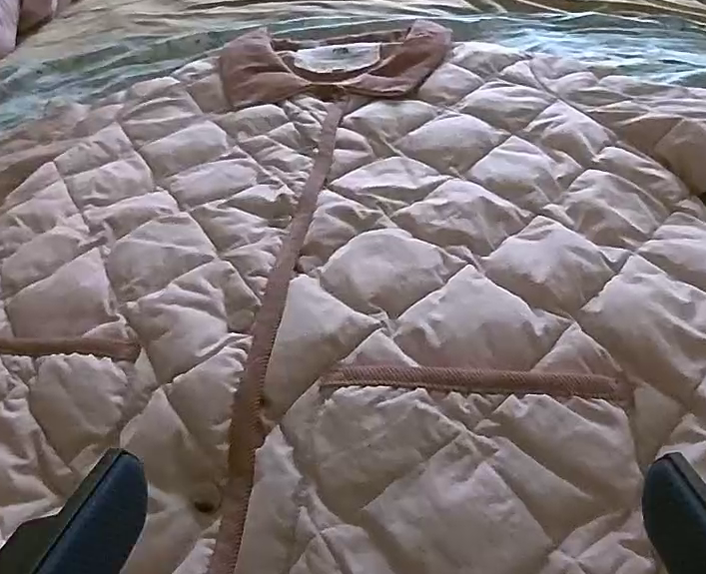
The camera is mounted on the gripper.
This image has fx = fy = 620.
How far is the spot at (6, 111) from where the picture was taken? 75.1 centimeters or so.
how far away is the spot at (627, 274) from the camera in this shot That's 30.8 centimeters.
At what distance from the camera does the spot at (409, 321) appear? The depth is 30.3 centimeters.
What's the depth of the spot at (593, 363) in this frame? The camera is 26.8 centimeters from the spot at (593, 363).
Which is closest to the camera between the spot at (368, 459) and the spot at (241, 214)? The spot at (368, 459) is nearer.
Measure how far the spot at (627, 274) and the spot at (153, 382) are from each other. Close to 25.5 centimeters.
